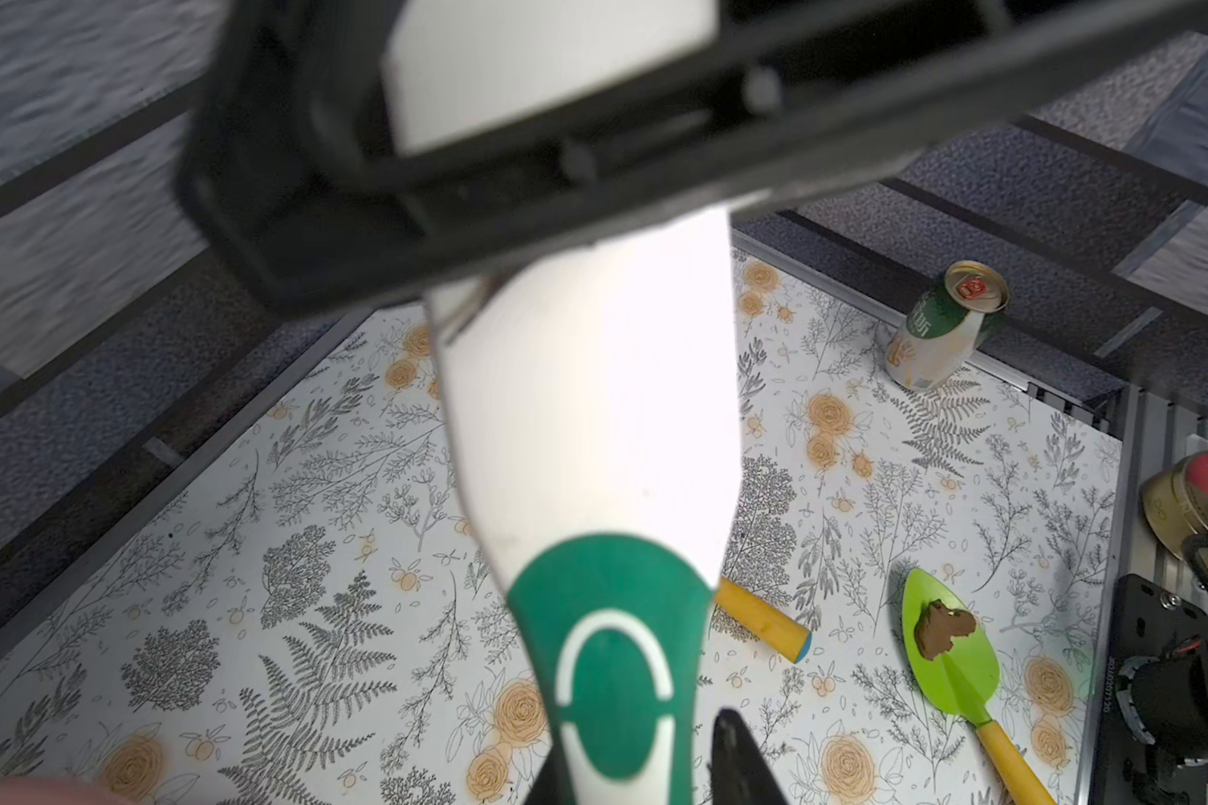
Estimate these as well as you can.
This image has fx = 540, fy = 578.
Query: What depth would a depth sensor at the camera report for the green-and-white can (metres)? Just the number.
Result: 0.461
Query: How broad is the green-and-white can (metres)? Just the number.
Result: 0.063
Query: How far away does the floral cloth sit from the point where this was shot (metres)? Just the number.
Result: 0.388
